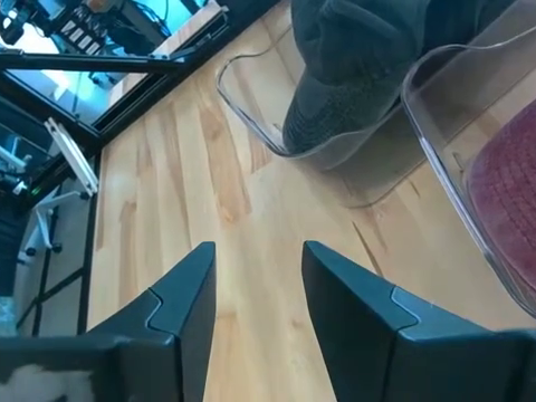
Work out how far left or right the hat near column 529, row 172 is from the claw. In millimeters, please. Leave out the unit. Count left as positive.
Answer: -150
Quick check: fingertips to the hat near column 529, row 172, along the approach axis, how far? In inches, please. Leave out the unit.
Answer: 3.6
